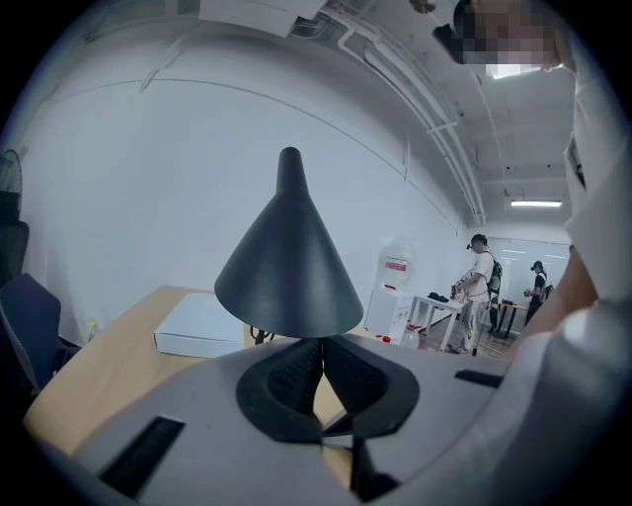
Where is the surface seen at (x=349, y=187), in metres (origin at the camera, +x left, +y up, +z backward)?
(-0.249, 0.548, -1.139)

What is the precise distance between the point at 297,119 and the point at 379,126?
98.4 cm

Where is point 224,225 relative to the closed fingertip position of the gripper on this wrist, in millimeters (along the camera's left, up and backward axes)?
(548, 219, -658)

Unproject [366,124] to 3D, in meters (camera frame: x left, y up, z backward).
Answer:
(-0.487, 1.319, -1.180)

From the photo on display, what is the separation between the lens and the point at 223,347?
1.048 feet

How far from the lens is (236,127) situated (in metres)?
0.705

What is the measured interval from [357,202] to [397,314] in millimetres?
1035

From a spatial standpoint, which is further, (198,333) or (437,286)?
(437,286)

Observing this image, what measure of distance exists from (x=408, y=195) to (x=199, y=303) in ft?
6.751

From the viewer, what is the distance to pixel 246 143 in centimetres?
75.5

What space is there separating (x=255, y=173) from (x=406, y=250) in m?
1.321

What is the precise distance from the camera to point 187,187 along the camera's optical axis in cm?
63.5

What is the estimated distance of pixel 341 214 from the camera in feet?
3.699

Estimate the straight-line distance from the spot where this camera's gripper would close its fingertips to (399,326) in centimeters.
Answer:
146.9

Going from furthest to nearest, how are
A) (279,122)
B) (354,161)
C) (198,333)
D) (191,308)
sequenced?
(354,161), (279,122), (191,308), (198,333)

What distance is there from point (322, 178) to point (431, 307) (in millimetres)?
2625

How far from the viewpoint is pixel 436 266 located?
212.8 cm

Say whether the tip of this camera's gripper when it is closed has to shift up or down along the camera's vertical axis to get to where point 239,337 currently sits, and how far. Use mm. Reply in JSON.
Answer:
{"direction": "down", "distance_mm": 178}

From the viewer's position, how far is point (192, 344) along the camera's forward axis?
27.5 centimetres

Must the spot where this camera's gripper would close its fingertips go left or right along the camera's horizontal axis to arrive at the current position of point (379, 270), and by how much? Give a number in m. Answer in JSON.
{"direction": "right", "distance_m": 0.582}

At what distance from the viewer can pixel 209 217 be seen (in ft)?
2.375

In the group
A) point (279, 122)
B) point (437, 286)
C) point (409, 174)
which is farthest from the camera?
point (437, 286)

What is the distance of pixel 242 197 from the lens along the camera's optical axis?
0.795 meters

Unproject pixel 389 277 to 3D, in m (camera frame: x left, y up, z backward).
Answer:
(-0.655, -0.209, -1.291)

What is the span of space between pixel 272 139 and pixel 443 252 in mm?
3053

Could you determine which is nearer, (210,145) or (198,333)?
(198,333)

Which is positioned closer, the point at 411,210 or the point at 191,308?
the point at 191,308
